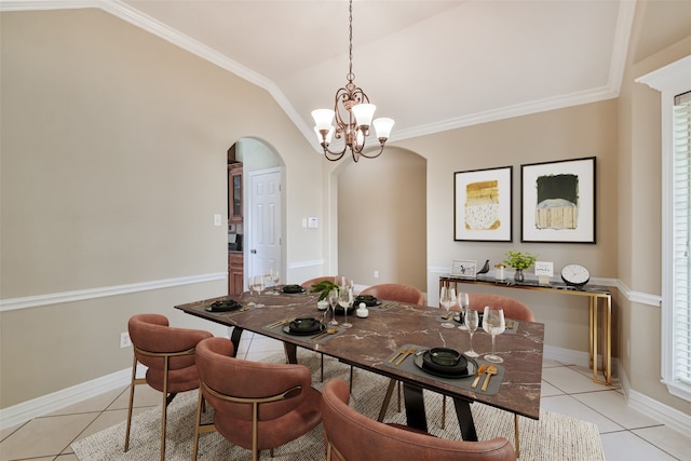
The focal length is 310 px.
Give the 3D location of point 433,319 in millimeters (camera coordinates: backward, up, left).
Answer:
(-1969, -559, -556)

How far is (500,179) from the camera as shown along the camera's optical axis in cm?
347

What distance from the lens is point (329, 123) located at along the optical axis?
2.22 meters

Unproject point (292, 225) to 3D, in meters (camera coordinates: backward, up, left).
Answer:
(-4.40, 0.08, 0.75)

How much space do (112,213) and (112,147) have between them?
0.57 m

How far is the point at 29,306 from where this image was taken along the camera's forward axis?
2248mm

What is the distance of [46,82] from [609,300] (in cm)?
482

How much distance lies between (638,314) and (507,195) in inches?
60.7

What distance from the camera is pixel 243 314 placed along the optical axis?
206cm

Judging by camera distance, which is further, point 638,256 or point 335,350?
point 638,256

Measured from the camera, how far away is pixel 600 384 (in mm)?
2723

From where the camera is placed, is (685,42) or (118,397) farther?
(118,397)

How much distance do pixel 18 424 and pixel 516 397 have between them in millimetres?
3146

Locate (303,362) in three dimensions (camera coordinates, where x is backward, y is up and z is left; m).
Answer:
(-3.15, -1.33, 0.42)

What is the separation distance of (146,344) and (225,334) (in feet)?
7.13

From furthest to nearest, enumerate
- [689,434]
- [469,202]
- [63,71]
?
[469,202] > [63,71] > [689,434]

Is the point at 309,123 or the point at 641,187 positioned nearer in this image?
the point at 641,187

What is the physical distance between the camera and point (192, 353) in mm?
1724

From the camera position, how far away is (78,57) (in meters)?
2.48

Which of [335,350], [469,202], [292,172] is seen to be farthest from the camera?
[292,172]

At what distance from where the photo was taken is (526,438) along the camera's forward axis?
6.66 ft

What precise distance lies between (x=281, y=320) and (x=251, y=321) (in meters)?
0.18

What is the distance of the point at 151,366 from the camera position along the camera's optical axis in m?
1.81
